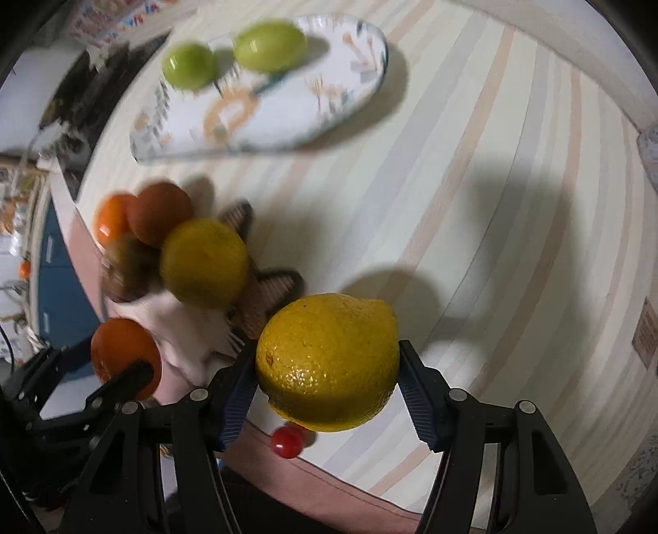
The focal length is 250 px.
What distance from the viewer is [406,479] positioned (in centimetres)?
15.0

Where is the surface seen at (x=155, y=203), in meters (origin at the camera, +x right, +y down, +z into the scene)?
(-0.135, -0.060, 0.160)

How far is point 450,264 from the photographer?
146 millimetres

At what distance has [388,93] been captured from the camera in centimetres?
15.4

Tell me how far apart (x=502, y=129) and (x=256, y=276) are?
8.61 inches

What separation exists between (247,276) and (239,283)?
12 mm

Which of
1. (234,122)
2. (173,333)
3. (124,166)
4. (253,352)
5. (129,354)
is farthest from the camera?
(124,166)

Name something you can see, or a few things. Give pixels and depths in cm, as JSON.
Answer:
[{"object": "yellow lemon", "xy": [327, 362], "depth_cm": 8.4}, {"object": "striped tablecloth", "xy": [473, 206], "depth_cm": 14.2}]

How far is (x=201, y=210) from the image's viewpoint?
19.6 cm

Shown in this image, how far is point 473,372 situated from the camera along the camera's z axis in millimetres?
141

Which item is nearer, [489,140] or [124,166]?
[489,140]

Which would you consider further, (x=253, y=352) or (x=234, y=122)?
(x=234, y=122)

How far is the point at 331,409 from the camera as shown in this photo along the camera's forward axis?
83mm

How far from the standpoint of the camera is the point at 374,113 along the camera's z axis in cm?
15.7

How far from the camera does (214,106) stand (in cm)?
18.9

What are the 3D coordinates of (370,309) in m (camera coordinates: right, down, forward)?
(0.018, 0.012, 0.103)

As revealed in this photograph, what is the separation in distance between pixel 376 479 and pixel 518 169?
259 mm
